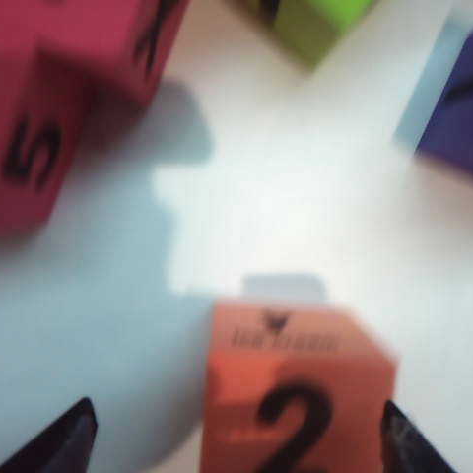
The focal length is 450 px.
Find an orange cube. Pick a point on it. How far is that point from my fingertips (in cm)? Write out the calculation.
Where the fingertips would meet: pixel (236, 417), depth ≈ 9.5 cm
Orange cube: pixel (299, 381), depth ≈ 11.5 cm
Forward = object depth - fingertip depth = 11.5 - 9.5 = 2.0 cm
Right of the fingertips ≈ 1.4 cm
Down from the fingertips ≈ -0.1 cm
Distance = √(forward² + right² + down²) = √(2.0² + 1.4² + (-0.1)²) = 2.4 cm
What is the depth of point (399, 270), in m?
0.167
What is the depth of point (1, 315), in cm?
15.3
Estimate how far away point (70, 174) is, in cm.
15.1
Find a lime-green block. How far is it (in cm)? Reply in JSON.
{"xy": [309, 25], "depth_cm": 12.3}
